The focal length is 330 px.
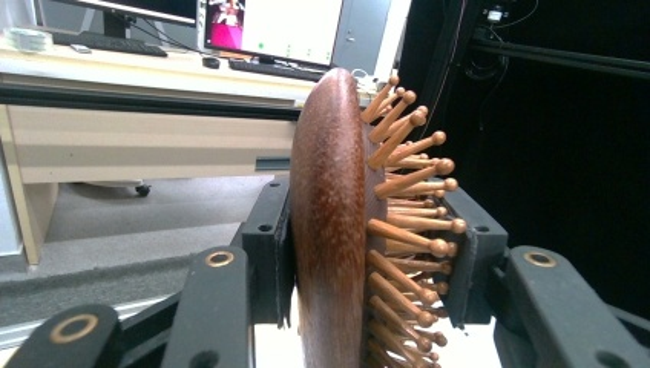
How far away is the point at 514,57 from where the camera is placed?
1162mm

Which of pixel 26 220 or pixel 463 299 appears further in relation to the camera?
pixel 26 220

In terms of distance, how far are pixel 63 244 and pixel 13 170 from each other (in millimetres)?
399

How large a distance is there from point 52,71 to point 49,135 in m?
0.243

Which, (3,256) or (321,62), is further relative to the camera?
(321,62)

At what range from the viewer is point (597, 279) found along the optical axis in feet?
3.310

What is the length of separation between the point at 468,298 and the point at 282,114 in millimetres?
1014

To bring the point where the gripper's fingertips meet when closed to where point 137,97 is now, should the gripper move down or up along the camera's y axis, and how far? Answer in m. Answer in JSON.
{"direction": "up", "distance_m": 0.228}

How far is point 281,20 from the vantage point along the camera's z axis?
5.030 ft

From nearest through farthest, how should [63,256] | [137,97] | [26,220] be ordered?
[137,97]
[26,220]
[63,256]

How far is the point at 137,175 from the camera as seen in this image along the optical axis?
1.251 m

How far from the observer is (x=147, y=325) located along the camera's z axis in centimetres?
6.4

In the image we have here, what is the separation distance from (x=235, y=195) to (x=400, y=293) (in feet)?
6.329

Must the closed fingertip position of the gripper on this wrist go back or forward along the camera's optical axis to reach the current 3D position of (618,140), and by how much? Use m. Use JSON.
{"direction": "forward", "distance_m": 0.812}

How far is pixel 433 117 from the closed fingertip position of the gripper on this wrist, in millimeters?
1286

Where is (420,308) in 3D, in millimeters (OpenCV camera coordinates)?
(22, 29, 78)

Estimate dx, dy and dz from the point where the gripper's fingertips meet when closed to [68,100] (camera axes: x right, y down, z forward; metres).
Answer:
(-0.613, -0.204, 0.660)

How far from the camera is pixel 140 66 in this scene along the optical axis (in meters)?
1.076

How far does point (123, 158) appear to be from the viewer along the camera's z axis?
119.7 cm

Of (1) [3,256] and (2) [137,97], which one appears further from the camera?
(1) [3,256]

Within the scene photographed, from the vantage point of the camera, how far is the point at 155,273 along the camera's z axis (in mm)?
1277

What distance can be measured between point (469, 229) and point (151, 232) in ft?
5.382

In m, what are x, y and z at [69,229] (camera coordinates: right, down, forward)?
(-1.085, 0.191, 1.397)

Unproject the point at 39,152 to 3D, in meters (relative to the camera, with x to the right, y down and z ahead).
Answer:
(-0.925, -0.102, 1.064)

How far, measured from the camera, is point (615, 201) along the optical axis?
0.952m

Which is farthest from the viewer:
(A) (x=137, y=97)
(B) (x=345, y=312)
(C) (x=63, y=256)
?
(C) (x=63, y=256)

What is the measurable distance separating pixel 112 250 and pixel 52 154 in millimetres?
448
